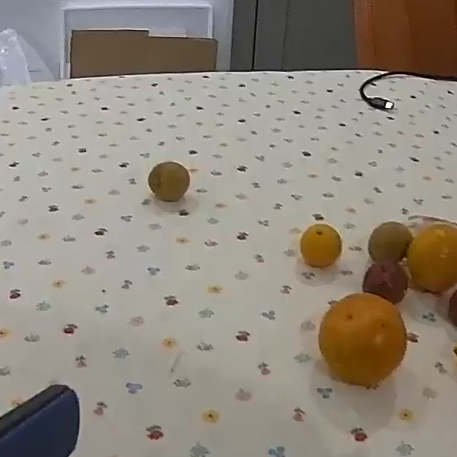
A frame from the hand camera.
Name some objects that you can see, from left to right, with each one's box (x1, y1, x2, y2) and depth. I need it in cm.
1. brown-green round fruit: [148, 161, 190, 202], 38.2 cm
2. orange fruit: [299, 223, 342, 268], 33.5 cm
3. orange fruit: [318, 293, 407, 388], 25.8 cm
4. brown-green round fruit: [362, 262, 408, 305], 31.2 cm
5. brown-green round fruit: [368, 222, 413, 263], 33.7 cm

